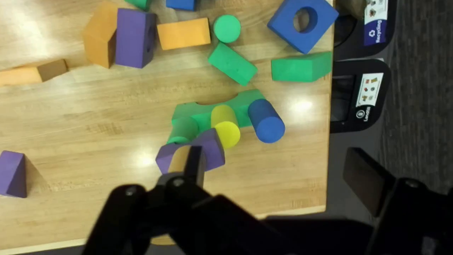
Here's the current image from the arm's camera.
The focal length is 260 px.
the short blue cylinder at column 268, row 123 how wide
[A] 3.5 centimetres
[B] 7.5 centimetres
[C] 2.3 centimetres
[D] 5.1 centimetres
-> A
Depth to the purple block at column 136, row 29, please.
[A] 68.8 centimetres
[B] 34.6 centimetres
-> B
